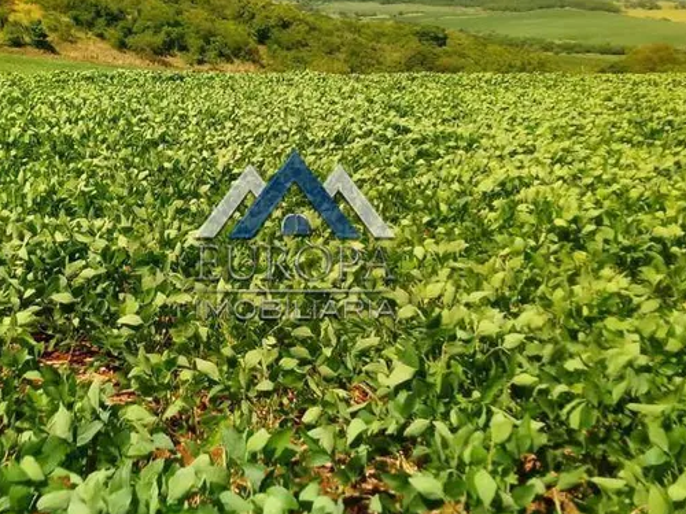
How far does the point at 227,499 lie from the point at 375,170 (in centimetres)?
748

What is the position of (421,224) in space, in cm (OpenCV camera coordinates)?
(86, -38, 775)

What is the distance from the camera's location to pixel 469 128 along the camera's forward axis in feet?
50.7

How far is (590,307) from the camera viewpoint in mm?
5029

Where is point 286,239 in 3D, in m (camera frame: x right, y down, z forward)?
(-0.58, -0.19, 6.83)

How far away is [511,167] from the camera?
10.3m

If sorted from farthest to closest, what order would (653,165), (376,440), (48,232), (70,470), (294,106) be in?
(294,106), (653,165), (48,232), (376,440), (70,470)

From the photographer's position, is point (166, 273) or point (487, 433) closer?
point (487, 433)

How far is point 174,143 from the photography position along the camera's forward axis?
12.7 m

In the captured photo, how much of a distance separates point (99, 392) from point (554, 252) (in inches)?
187

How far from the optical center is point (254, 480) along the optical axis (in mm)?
2721

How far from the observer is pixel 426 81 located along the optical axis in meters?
33.3

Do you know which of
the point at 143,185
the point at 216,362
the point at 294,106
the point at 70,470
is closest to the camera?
the point at 70,470

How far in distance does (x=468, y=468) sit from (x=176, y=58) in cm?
7388

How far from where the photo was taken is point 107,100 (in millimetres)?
18971

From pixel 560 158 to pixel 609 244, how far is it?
17.6 feet

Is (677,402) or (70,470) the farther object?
(677,402)

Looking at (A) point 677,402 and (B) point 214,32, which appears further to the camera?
(B) point 214,32

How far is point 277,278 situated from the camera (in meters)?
6.41

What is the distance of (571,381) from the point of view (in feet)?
13.4

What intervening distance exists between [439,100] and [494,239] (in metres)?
16.3

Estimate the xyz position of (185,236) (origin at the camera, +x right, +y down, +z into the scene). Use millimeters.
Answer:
(-1616, -213, 6841)

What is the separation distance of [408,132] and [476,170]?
17.5ft
